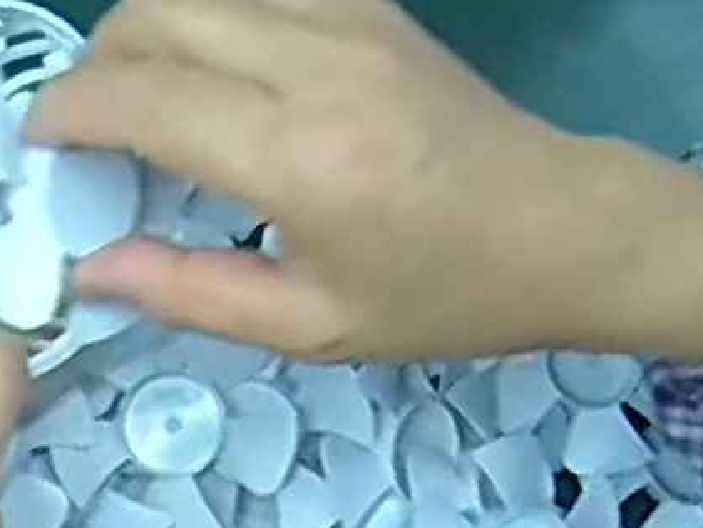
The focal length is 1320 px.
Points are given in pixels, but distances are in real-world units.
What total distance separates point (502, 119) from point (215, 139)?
7.0cm

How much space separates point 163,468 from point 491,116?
0.522 ft

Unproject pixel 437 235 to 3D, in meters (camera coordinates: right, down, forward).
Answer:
(0.018, -0.006, 0.282)

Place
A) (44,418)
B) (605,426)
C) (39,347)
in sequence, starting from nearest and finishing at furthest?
(39,347) → (44,418) → (605,426)

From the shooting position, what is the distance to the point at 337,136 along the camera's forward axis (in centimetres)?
27.0

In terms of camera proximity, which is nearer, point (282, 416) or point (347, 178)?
point (347, 178)

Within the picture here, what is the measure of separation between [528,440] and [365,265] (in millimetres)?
157

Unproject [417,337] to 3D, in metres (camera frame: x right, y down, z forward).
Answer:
(0.014, 0.016, 0.295)

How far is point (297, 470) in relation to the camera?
40.4 cm

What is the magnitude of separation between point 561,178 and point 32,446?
175 mm

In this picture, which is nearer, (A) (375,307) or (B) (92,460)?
(A) (375,307)

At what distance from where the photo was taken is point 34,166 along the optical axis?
0.306 m

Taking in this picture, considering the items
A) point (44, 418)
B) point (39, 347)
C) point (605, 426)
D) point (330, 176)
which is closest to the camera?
point (330, 176)

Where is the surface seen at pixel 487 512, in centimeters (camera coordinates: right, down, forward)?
(4.1, 7.6, 40.9)

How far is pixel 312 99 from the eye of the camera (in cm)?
27.2

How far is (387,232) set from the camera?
278 millimetres

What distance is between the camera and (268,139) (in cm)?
26.9

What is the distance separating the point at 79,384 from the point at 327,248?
0.436 feet

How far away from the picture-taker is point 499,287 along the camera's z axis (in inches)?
11.56

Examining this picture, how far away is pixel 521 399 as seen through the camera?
17.13 inches

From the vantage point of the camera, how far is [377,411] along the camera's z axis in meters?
0.401

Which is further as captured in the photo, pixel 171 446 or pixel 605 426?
pixel 605 426
